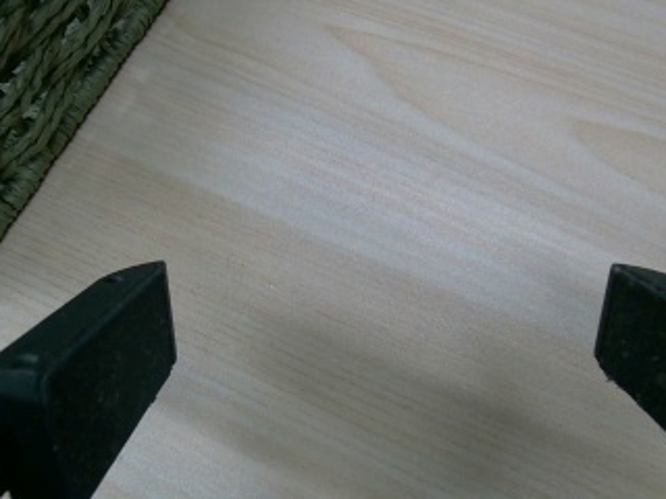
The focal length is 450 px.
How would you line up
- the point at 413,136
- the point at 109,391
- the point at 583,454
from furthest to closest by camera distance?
the point at 413,136 > the point at 583,454 > the point at 109,391

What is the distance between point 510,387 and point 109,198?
136mm

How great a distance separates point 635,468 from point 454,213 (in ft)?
0.28

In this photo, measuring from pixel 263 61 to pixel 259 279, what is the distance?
0.256 feet

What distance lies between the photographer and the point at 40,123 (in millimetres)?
139

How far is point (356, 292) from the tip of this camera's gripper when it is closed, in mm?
23

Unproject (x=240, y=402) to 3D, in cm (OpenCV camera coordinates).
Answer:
(-2.6, 4.3, 12.8)

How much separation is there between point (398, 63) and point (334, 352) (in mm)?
100

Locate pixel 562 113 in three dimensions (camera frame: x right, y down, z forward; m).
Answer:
(0.076, -0.045, 0.147)

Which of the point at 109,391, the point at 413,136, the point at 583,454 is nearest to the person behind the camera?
the point at 109,391

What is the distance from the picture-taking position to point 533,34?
0.16 m

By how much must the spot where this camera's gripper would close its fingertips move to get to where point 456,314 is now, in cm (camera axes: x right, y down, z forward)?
(2.5, 1.1, 1.9)

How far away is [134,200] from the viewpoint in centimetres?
14.6

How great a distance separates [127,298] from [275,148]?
0.289 ft

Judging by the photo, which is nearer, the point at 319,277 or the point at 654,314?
the point at 654,314

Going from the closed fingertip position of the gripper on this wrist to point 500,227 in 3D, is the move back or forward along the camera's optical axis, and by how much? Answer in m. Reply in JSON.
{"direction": "forward", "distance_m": 0.026}

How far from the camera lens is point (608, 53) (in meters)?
0.15

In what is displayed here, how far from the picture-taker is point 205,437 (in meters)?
0.13

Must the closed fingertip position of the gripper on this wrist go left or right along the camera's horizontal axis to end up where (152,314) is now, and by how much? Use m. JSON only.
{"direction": "left", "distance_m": 0.043}

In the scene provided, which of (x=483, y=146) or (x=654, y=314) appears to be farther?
(x=483, y=146)

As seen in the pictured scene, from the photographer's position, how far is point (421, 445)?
122mm

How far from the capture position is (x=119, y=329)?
6.9 centimetres

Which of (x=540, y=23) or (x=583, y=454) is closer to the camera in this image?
(x=583, y=454)

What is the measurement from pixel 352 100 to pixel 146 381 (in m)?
0.11

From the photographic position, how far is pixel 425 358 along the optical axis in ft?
0.42

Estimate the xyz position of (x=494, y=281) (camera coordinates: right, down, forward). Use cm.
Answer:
(4.8, 1.0, 13.3)

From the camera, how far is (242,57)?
159 mm
